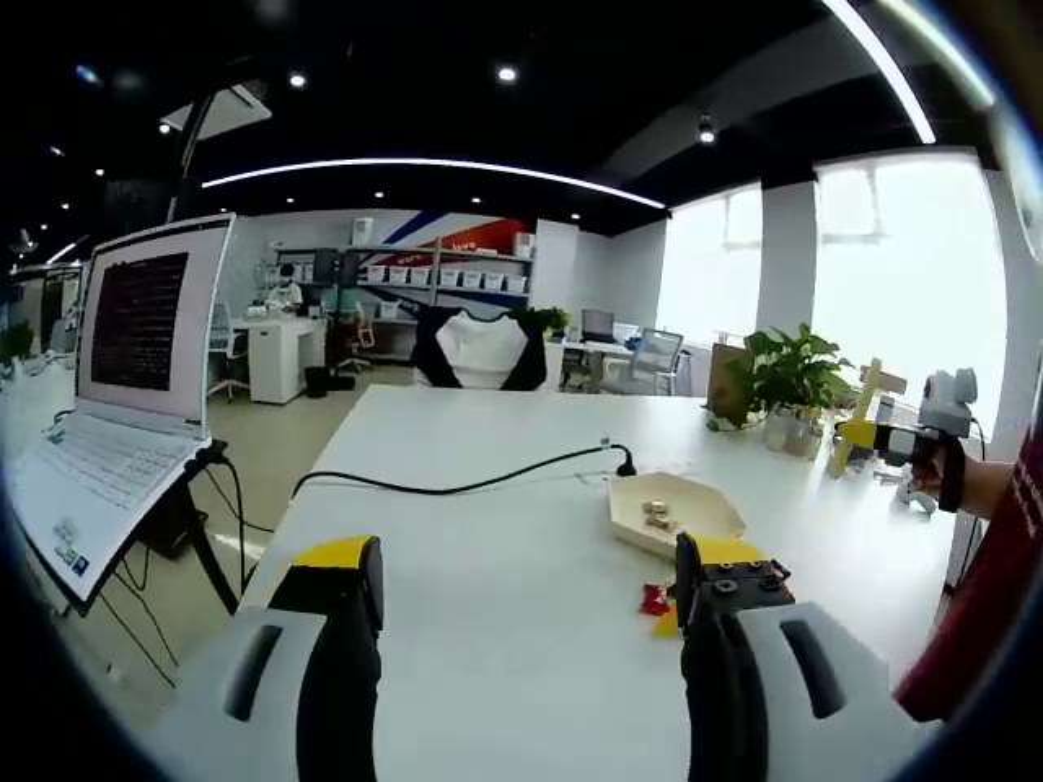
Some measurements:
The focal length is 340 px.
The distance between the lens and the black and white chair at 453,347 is 113.4 centimetres.
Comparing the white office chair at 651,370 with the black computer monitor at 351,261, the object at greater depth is the black computer monitor.
